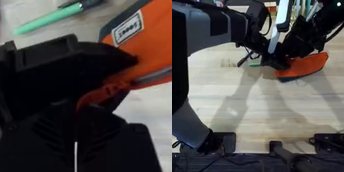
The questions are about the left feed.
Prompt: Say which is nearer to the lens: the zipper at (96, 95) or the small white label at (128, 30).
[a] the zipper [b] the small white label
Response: [a]

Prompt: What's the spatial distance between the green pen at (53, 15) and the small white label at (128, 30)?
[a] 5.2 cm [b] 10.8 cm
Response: [b]

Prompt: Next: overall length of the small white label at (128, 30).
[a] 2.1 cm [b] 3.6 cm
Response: [b]

